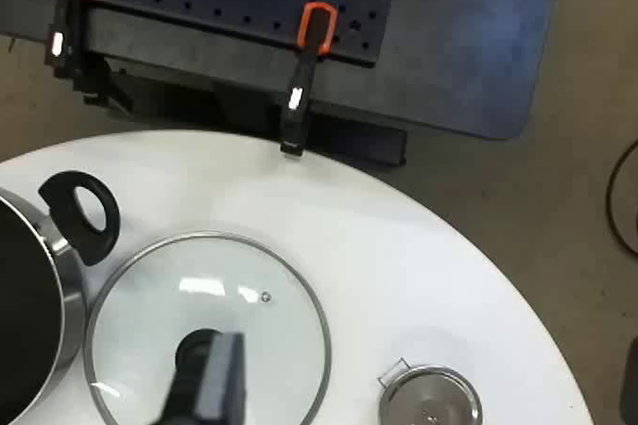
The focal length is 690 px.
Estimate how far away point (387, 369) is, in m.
0.710
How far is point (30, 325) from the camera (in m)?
0.700
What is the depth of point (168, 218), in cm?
70.3
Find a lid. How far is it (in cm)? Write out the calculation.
Position in the image: (428, 399)
Opposite edges: (379, 416), (481, 416)
Apparent size = 481 - 379 = 102 px
Actual size ≈ 9.5 cm
Distance = focal length × actual size / apparent size = 690 × 9.5 / 102 = 64.3 cm
